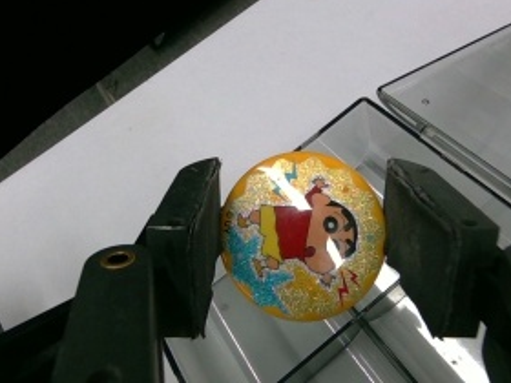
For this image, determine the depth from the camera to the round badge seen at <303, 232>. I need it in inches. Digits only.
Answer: 4
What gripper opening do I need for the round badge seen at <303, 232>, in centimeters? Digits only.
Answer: 4
